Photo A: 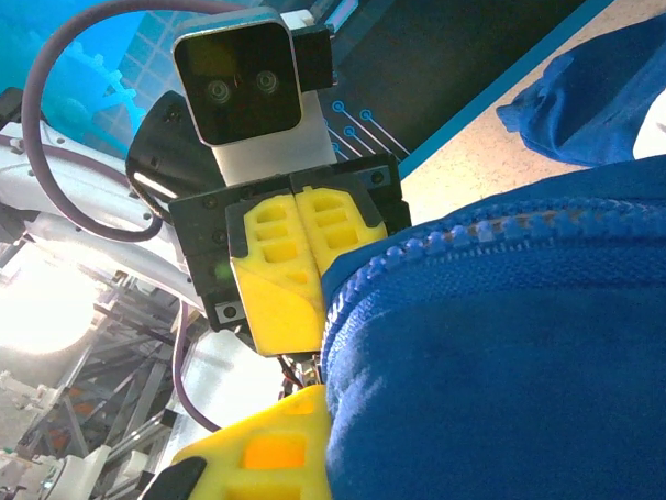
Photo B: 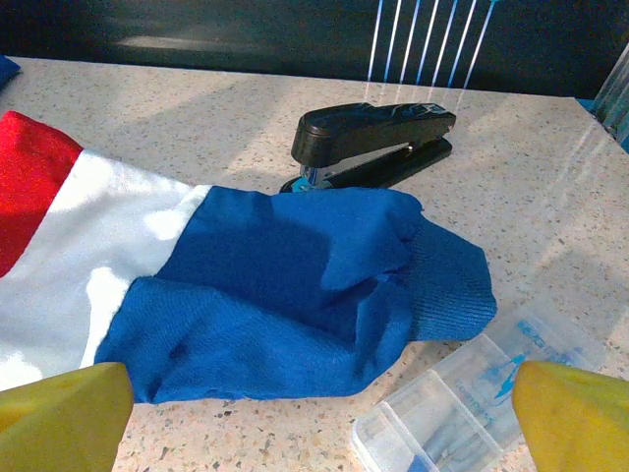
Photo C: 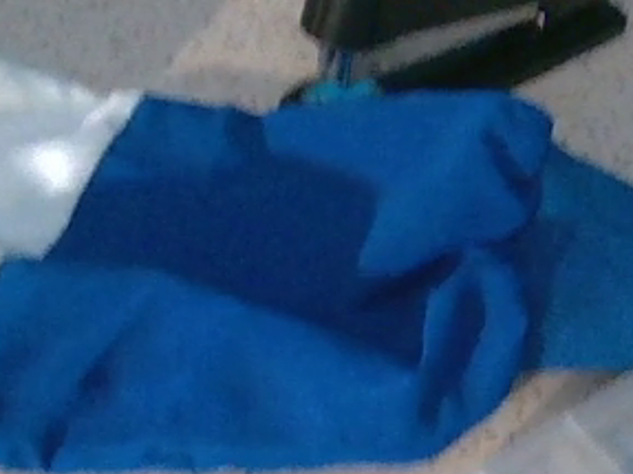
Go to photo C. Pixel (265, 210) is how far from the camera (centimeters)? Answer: About 24.7 centimeters
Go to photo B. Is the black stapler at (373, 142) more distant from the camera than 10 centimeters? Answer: Yes
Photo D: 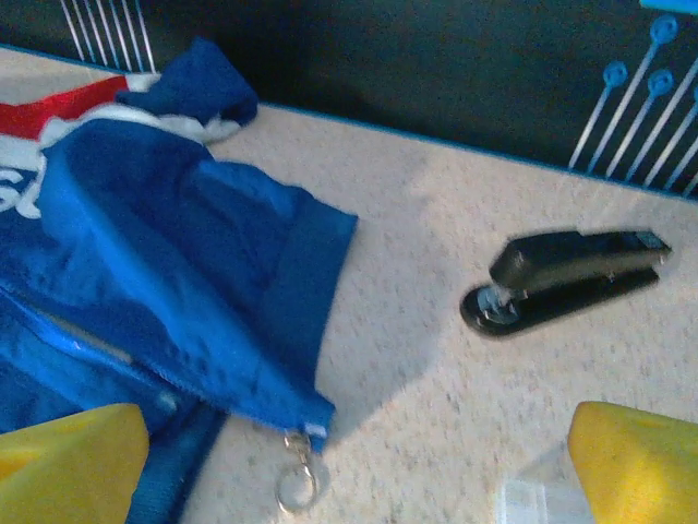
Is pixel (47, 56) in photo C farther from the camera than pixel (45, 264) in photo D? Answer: Yes
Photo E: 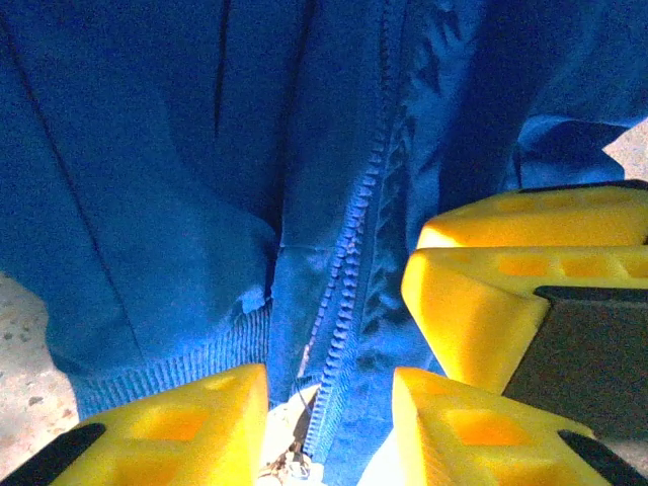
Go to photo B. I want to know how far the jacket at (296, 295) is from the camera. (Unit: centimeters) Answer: About 18.0 centimeters
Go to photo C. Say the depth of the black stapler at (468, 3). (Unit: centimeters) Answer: About 27.9 centimeters
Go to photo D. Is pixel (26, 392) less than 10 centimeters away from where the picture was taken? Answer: No
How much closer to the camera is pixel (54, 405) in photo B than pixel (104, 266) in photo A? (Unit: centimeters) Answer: 33.7 centimeters
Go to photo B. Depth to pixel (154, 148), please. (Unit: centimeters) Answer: About 29.9 centimeters
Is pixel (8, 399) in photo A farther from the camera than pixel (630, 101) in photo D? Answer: Yes
